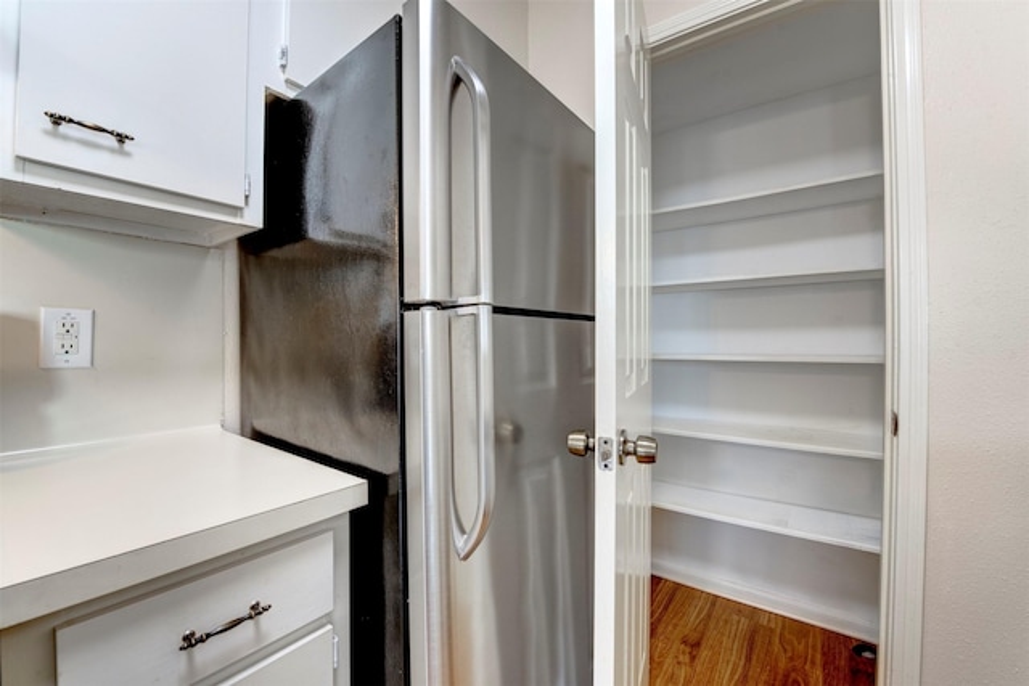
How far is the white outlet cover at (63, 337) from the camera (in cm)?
92.3
